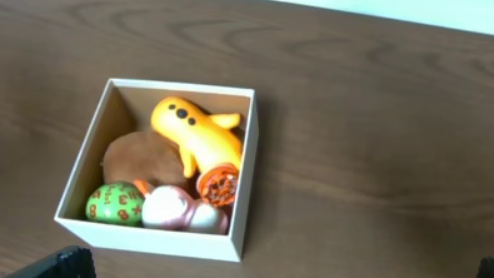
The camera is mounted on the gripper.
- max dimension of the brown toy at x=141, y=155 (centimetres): 9
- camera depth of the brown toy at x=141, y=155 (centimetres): 47
